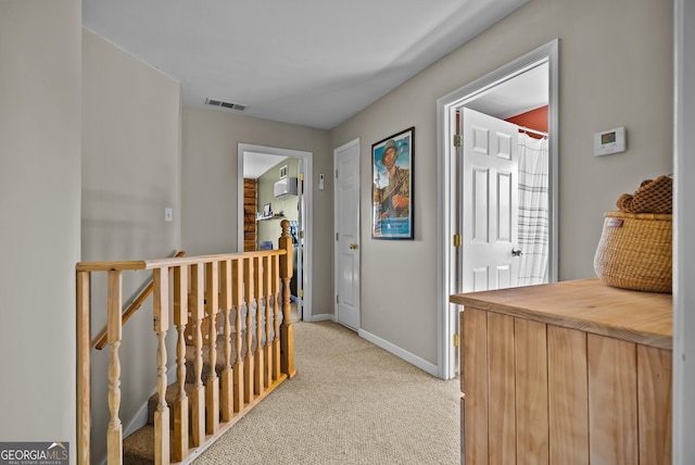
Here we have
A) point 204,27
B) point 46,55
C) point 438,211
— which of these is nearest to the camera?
point 46,55

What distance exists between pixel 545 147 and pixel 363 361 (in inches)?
100

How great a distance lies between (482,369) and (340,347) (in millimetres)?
2641

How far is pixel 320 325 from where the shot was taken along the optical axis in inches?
163

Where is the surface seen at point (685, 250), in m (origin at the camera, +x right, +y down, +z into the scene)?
(0.46, 0.02, 0.48)

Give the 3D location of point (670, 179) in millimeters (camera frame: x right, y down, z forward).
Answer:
(909, -148, 987)

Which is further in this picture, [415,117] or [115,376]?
[415,117]

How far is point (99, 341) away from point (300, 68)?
7.49ft

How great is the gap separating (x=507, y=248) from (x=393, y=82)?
5.58ft

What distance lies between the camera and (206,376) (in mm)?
2395

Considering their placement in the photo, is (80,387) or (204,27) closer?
(80,387)

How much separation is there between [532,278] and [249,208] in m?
6.41

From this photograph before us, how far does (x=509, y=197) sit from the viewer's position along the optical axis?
9.59 ft

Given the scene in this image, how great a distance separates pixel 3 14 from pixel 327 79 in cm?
221

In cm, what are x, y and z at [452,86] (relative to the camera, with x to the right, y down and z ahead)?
(75, -104, 249)

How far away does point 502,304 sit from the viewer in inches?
33.2

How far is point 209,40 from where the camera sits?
7.75 ft

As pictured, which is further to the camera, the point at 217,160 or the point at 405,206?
the point at 217,160

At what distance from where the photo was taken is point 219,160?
370 centimetres

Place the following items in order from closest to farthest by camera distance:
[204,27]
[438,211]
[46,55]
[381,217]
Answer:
[46,55]
[204,27]
[438,211]
[381,217]

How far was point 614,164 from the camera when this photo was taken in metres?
1.56

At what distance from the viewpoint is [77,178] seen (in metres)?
1.42

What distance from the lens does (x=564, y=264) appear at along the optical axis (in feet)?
5.75
